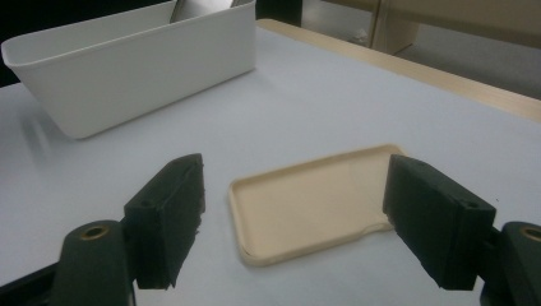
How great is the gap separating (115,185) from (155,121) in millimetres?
100

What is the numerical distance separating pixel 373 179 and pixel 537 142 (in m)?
0.177

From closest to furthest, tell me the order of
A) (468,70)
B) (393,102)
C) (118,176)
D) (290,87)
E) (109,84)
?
(118,176), (109,84), (393,102), (290,87), (468,70)

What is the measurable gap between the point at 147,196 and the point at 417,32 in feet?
8.552

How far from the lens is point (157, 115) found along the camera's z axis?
341 mm

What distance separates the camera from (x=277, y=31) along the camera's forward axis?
595 mm

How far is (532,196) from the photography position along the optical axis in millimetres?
225

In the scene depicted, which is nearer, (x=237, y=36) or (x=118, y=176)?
(x=118, y=176)

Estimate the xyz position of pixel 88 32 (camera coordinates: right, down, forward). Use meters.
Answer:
(-0.235, -0.157, 0.357)

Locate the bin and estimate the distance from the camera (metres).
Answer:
(134, 60), 0.297 metres

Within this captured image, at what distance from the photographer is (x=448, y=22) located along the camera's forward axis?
1396 millimetres

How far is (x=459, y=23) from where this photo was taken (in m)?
1.359

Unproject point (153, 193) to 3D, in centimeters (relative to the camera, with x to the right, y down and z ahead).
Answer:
(-3.0, 1.0, 7.2)

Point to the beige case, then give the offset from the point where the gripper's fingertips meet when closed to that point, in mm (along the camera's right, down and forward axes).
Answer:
[313, 204], offset (27, 37, 118)

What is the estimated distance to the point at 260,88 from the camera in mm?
377

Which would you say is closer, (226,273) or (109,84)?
(226,273)

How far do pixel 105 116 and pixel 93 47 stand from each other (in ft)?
0.249

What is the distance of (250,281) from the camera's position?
188mm

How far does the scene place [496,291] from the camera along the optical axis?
0.061 m
